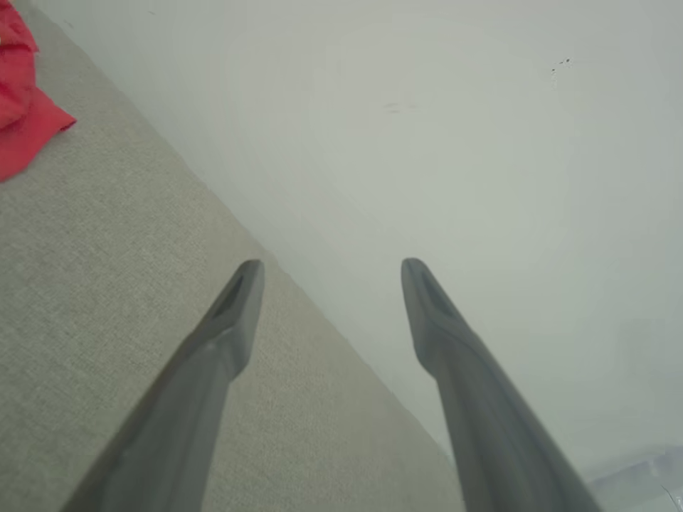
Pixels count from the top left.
Which one is closer up, pixel column 558, row 366 or pixel column 292, row 247?
Pixel column 292, row 247.

is the camera less than 0.19 m away from pixel column 192, row 189
No.

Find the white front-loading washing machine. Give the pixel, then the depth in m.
White front-loading washing machine not visible.

